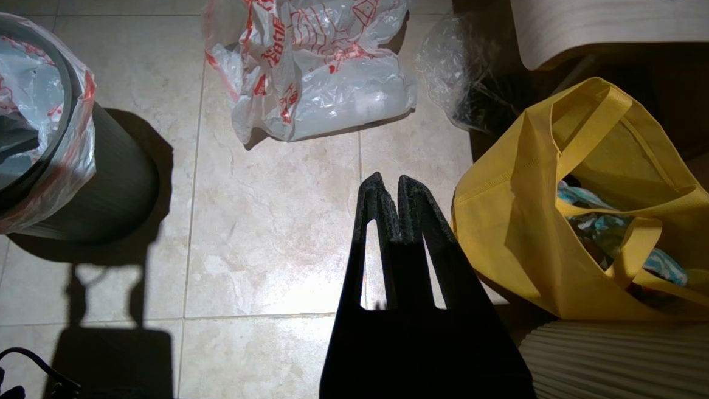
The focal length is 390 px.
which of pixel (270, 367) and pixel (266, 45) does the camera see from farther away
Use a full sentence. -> Checking pixel (270, 367) against pixel (266, 45), the farther from the camera turns out to be pixel (270, 367).
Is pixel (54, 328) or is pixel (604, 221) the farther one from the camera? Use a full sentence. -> In this photo, of pixel (54, 328) and pixel (604, 221), the more distant one is pixel (54, 328).
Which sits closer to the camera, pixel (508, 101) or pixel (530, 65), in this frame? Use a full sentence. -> Of pixel (530, 65) and pixel (508, 101), the one nearer the lens is pixel (530, 65).
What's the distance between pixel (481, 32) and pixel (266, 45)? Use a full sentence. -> As the crow flies, pixel (481, 32) to pixel (266, 45) is 436 mm.
